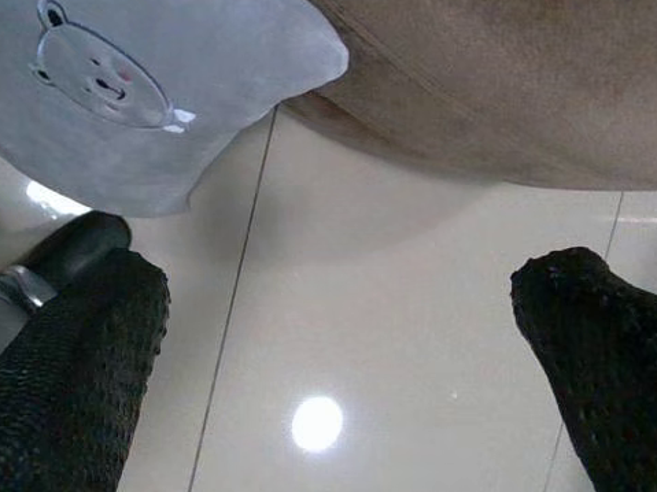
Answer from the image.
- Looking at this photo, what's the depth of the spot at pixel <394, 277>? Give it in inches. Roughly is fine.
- 29 in
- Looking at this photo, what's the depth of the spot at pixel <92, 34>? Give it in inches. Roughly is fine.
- 10 in
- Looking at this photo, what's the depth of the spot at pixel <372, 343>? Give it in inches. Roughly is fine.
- 29 in
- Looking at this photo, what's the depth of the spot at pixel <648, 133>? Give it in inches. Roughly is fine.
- 15 in
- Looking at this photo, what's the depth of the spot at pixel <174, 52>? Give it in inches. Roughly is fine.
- 11 in
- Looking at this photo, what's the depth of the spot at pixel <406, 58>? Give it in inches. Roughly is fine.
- 13 in
